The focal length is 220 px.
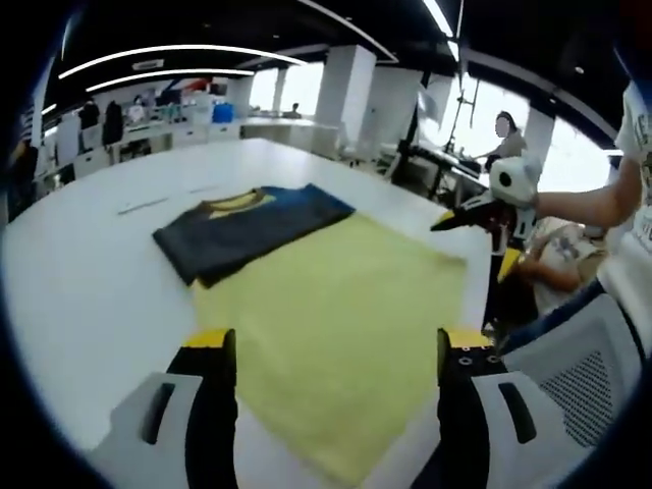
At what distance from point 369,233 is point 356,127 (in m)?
4.172

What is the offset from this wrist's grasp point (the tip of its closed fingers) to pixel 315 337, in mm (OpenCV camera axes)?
(-16, 40, 62)

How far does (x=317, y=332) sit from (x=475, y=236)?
466 millimetres

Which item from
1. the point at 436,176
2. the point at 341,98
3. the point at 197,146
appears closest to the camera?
the point at 197,146

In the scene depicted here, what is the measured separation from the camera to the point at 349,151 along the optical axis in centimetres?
338.4

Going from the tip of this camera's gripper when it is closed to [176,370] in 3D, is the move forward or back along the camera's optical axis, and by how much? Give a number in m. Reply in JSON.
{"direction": "back", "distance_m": 0.066}

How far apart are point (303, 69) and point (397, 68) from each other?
2323mm

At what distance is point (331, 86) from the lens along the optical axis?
3.401 meters

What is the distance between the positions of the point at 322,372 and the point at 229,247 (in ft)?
0.633

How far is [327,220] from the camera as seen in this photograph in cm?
36.6

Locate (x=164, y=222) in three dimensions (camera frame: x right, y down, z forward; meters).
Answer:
(-0.289, -0.030, 0.281)

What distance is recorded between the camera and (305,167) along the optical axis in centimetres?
63.8

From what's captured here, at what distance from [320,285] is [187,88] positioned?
644.5 cm

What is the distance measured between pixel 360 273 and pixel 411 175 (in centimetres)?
215.1

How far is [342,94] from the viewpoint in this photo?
3.338m

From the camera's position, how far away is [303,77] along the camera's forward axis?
4.183m

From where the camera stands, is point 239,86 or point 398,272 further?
point 239,86

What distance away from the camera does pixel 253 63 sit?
416.6cm

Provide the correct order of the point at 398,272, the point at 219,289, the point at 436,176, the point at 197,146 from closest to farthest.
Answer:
1. the point at 219,289
2. the point at 398,272
3. the point at 197,146
4. the point at 436,176

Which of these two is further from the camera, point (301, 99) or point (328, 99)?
point (301, 99)

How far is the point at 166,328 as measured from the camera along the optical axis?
0.486 feet

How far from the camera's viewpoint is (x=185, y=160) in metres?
0.576

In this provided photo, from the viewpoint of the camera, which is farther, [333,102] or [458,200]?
[333,102]

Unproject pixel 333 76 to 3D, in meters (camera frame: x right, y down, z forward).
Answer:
(-0.033, -3.152, 3.300)

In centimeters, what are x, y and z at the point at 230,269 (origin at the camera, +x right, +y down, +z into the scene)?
(-12.4, 3.4, 23.3)

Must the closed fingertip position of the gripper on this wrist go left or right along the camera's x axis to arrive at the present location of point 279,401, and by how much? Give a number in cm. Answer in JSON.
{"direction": "left", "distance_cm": 4.0}

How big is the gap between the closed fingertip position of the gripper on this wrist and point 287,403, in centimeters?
8.1
